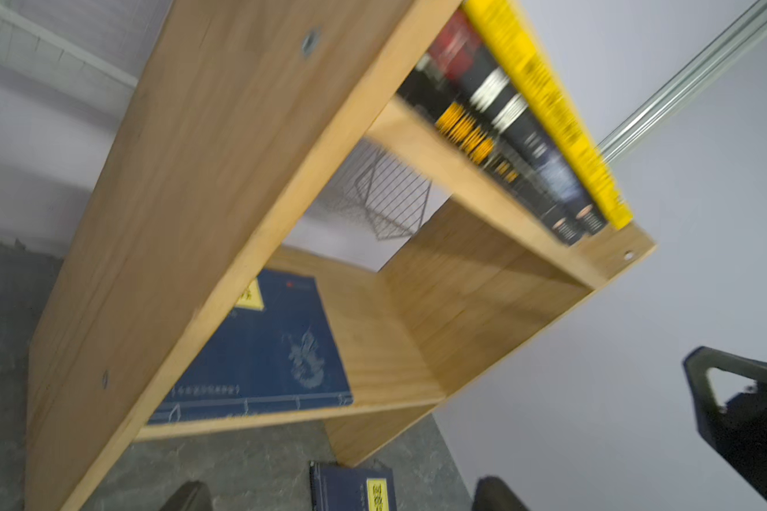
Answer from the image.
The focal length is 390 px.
Suppose the navy book near <271, 354> stays put and the dark books near <506, 133> is blown away from it. Would the dark books near <506, 133> drift to the right in the photo? -> Yes
If a divider is placed between the dark books near <506, 133> and the navy book near <271, 354>, on which side of it in the image does the dark books near <506, 133> end up, left or right? -> Right
Flicking between left and right images of a stereo camera here, which would appear to jump less: the dark books near <506, 133> or the navy book near <271, 354>? -> The navy book
Were the photo printed and hung upside down on a wall, which of the navy book near <271, 354> or the dark books near <506, 133> would be seen nearer the ceiling? -> The navy book
If this photo were turned upside down, which would then appear higher in it: the dark books near <506, 133> or the navy book near <271, 354>? -> The navy book
Sorting items by how far they are from the camera, closest first, does the navy book near <271, 354> come after the dark books near <506, 133>? -> Yes
